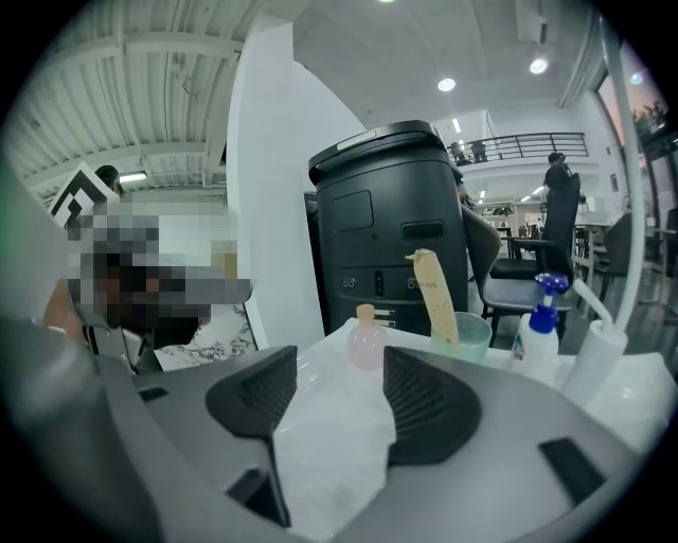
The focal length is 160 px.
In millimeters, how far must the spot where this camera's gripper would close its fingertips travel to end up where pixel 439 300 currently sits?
121

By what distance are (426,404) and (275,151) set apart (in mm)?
673

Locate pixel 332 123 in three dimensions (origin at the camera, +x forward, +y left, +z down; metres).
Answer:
(1.670, 0.102, -1.910)

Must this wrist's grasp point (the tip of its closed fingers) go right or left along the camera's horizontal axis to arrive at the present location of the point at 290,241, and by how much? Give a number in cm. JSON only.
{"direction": "left", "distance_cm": 15.9}

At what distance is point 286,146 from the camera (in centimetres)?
48.4

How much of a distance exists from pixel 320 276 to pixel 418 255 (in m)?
0.557

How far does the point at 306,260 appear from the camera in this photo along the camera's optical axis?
22.63 inches

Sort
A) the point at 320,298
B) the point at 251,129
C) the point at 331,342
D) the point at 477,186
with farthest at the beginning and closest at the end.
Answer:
the point at 477,186 → the point at 320,298 → the point at 251,129 → the point at 331,342

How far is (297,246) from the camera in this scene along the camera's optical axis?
544 millimetres

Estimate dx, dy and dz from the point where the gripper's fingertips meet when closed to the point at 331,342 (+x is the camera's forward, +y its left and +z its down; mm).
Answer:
(206, 11, 97)

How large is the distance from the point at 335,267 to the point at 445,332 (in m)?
0.470

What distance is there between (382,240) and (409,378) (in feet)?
1.462

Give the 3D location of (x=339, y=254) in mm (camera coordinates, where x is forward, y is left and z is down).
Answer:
(576, 1, -55)

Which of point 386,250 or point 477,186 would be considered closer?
point 386,250

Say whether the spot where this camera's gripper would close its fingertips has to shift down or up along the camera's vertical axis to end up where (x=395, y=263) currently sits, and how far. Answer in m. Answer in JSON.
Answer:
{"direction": "up", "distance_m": 0.070}

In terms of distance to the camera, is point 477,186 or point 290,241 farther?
point 477,186

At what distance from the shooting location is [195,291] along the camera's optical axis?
0.303 ft

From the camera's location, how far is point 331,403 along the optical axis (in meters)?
0.192

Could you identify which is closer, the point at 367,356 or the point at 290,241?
the point at 367,356

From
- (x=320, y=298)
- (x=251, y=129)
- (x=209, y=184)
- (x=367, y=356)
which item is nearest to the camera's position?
(x=367, y=356)

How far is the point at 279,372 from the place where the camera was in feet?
0.239

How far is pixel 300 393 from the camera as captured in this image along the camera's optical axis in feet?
0.686

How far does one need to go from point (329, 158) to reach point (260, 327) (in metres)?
0.605

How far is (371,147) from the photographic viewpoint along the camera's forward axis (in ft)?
1.379

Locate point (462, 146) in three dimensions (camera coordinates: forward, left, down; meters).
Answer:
(3.393, -3.688, -3.680)

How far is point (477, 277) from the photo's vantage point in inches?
19.00

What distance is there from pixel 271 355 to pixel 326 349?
0.808 ft
